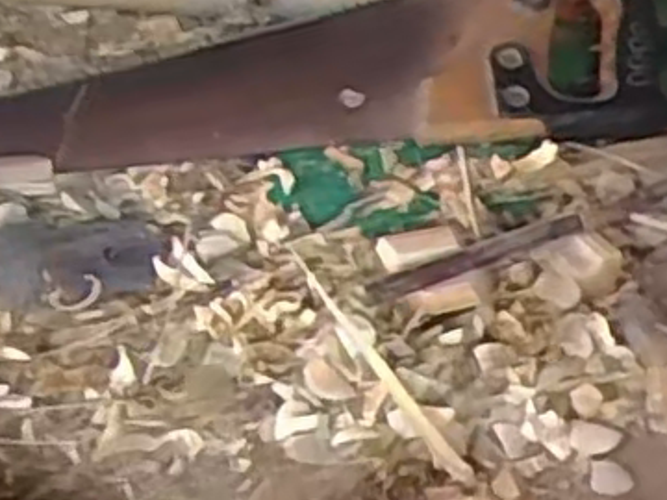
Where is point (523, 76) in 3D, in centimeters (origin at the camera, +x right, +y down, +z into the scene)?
(10.4, -9.5, 61.2)

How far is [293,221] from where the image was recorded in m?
0.545

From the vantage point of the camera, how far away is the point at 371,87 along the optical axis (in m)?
0.615

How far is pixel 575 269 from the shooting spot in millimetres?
548

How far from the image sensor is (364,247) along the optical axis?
0.542 metres

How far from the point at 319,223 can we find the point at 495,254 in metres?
0.087

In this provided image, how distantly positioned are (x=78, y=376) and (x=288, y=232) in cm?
12.5

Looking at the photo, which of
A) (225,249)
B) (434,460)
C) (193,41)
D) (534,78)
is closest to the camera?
(434,460)

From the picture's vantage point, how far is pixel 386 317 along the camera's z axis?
1.642 feet

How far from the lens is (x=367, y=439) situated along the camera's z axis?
1.525 feet

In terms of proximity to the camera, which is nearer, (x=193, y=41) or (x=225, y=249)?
(x=225, y=249)

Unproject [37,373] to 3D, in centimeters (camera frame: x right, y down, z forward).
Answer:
(-12.2, 5.1, 47.1)

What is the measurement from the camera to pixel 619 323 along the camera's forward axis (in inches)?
20.59

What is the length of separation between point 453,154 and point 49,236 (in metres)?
0.213

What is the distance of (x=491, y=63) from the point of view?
614 mm

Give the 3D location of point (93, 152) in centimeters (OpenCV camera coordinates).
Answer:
(-12.1, -4.9, 57.1)

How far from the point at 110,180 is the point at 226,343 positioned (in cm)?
13.4

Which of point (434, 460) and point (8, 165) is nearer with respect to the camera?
point (434, 460)

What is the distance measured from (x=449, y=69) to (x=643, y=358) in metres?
0.198

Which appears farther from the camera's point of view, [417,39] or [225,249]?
[417,39]

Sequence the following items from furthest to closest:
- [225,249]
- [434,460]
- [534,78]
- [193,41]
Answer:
[193,41], [534,78], [225,249], [434,460]

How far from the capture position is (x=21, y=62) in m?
0.654

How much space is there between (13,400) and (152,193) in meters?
0.144
